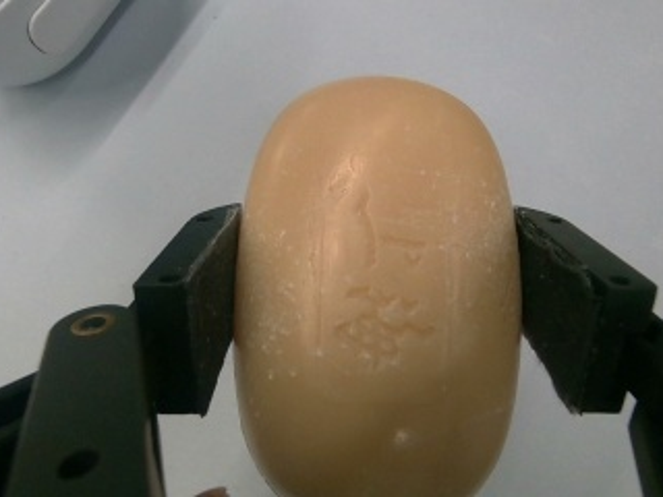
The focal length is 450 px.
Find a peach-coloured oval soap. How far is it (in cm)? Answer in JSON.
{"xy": [378, 276], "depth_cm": 8.1}
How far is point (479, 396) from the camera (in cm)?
8.2
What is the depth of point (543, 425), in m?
0.160
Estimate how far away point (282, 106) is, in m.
0.193
